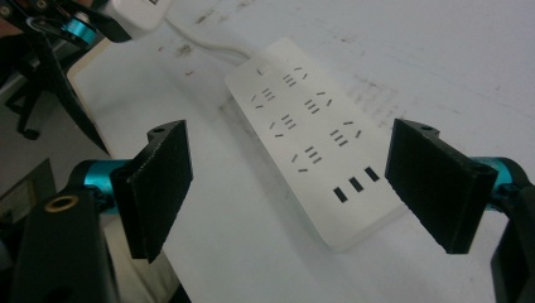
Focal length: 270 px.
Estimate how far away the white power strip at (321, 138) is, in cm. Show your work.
True size ≈ 8.2 cm
Edge pixels: (278, 166), (363, 113)
Size in the image = √((363 - 278)² + (166 - 113)²) = 100 px
Distance from the camera = focal length × true size / size in the image = 270 × 8.2 / 100 = 22.1 cm
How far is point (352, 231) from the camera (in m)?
0.187
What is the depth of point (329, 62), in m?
0.302
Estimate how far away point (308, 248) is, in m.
0.222
